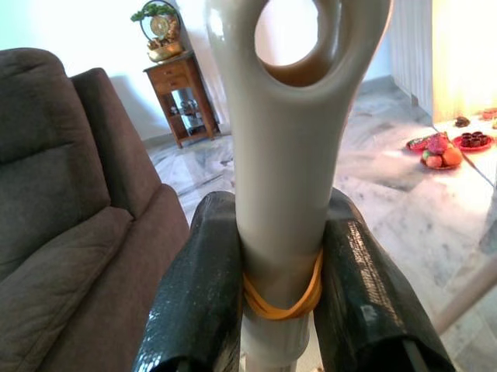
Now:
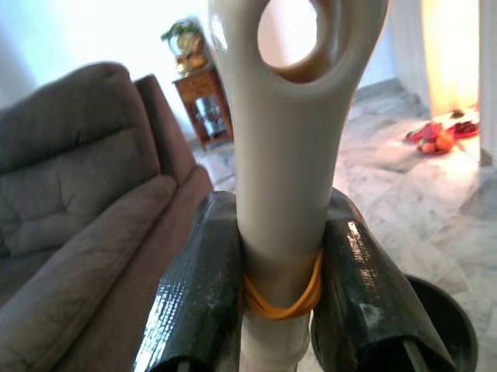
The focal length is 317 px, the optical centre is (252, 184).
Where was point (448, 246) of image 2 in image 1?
[471, 297]
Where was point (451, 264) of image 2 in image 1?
[478, 325]
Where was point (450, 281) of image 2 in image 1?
[480, 351]
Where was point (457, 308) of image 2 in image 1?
out of view
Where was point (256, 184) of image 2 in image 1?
moved
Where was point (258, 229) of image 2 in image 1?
moved
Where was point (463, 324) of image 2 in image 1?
out of view
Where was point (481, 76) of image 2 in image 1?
out of view
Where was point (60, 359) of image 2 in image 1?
out of view
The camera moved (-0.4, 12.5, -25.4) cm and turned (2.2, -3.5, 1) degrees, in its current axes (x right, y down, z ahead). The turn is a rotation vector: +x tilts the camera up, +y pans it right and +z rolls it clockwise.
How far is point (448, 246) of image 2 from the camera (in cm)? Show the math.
In image 1: (471, 297)
Lens distortion: small
With the camera's turn undone = (471, 297) rotated by (-2.2, 3.5, -1) degrees = (507, 312)
Disparity in y = 312 − 246 = 66 px
Pixels from centre = 312 − 184 = 128 px
Depth = (focal length × move down − pixels from centre × move ahead) / disparity = (317 × 12.5 − 128 × (-25.4)) / 66 = (3962.5 − (-3251.2)) / 66 = 7213.7 / 66 = 109.3 cm
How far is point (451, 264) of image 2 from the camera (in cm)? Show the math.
In image 1: (478, 325)
Lens distortion: small
With the camera's turn undone = (478, 325) rotated by (-2.2, 3.5, -1) degrees = (516, 343)
Disparity in y = 343 − 264 = 79 px
Pixels from centre = 343 − 184 = 159 px
Depth = (focal length × move down − pixels from centre × move ahead) / disparity = (317 × 12.5 − 159 × (-25.4)) / 79 = (3962.5 − (-4038.6)) / 79 = 8001.1 / 79 = 101.3 cm
